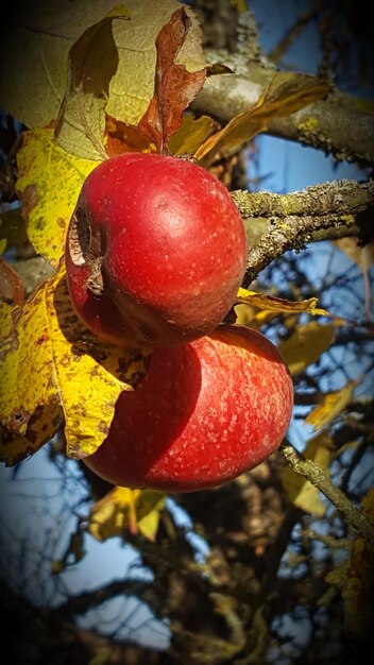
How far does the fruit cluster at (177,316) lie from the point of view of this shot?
Looks like 0.297 metres.
